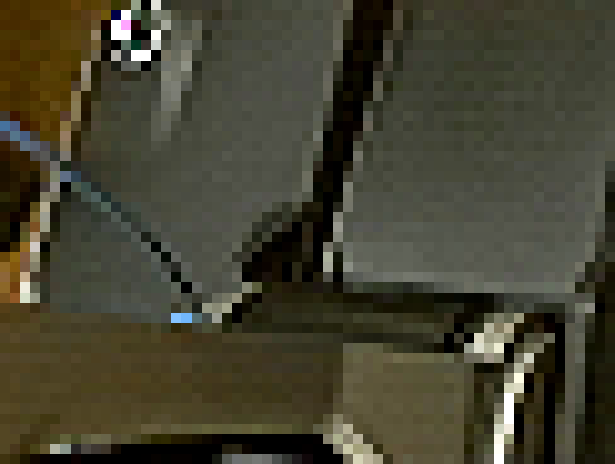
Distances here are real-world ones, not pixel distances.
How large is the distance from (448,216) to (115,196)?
0.791 ft

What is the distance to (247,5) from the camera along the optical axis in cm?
63.8

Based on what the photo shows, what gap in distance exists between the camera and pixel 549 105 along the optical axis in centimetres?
52.5

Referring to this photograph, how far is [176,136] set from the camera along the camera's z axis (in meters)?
0.64

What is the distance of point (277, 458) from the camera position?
0.38m

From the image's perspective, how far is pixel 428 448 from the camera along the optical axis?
1.188ft

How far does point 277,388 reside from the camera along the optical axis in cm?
31.9

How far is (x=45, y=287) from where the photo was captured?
675 mm

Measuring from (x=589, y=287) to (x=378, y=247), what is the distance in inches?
6.48

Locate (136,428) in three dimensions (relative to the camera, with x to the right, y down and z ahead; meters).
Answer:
(-0.046, 0.055, 0.264)

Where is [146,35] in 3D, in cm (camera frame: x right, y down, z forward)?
(-10.9, -13.7, 67.1)

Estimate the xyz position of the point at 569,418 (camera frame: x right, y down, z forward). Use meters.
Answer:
(0.116, 0.083, 0.390)

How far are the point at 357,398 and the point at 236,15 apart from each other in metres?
0.37

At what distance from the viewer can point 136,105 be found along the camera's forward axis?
669mm

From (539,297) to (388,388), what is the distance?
6.31 inches

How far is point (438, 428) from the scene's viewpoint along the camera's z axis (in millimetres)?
366
